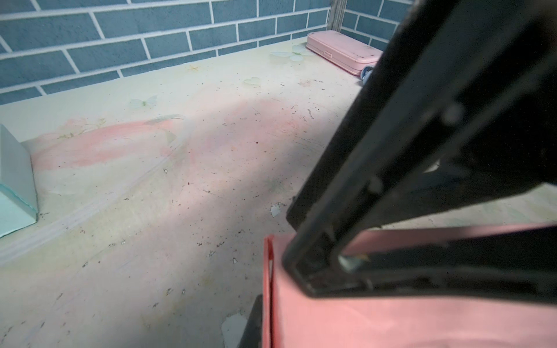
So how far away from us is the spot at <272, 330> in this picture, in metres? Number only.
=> 0.07
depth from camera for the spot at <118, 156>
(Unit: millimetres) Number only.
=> 243
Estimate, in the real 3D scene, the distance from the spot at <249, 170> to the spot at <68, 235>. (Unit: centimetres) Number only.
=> 18
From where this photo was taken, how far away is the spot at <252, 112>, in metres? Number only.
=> 0.32
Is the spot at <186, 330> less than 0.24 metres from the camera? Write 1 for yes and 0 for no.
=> 1
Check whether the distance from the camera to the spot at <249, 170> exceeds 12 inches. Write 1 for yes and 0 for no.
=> 0
